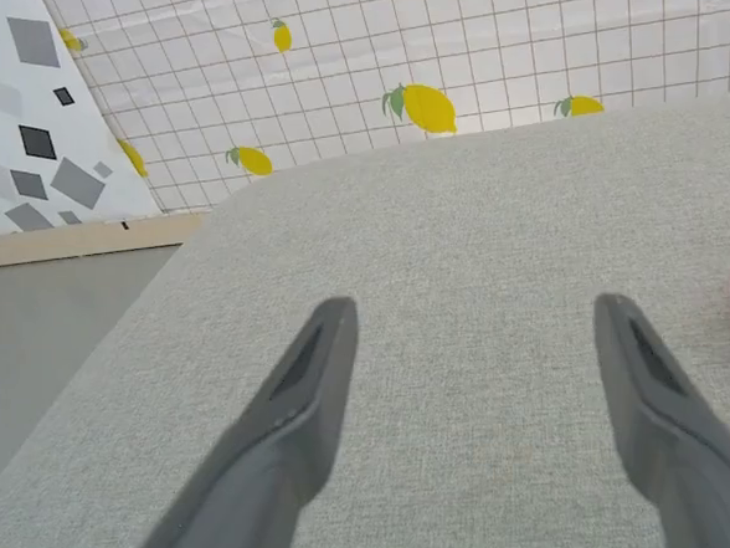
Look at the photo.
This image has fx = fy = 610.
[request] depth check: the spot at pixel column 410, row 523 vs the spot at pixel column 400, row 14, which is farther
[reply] spot at pixel column 400, row 14
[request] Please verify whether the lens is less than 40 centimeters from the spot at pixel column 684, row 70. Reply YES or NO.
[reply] NO
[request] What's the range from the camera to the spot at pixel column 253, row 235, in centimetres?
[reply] 45.9
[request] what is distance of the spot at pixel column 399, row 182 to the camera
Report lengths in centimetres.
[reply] 44.6
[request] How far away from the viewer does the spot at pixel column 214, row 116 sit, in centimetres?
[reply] 110.7
